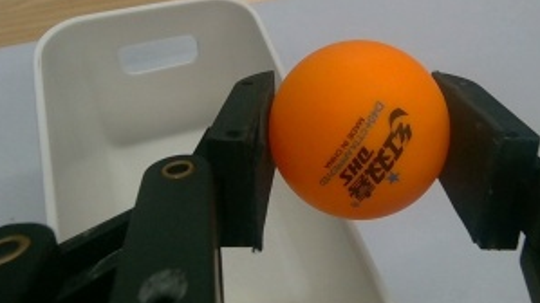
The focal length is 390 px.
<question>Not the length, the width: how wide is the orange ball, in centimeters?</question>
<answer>Around 4.0 cm</answer>
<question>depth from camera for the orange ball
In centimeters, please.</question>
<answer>Around 8.1 cm</answer>
